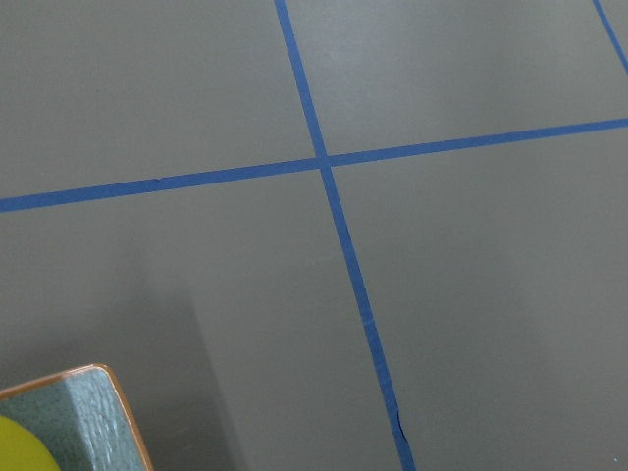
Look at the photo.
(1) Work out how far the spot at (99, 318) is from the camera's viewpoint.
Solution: approx. 307 mm
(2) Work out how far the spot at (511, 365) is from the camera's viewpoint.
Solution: approx. 382 mm
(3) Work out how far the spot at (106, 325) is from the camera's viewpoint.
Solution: approx. 307 mm
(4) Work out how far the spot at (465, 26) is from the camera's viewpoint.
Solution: approx. 473 mm
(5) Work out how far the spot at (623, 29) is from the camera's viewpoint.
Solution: approx. 544 mm
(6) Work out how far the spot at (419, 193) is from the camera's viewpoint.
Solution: approx. 402 mm
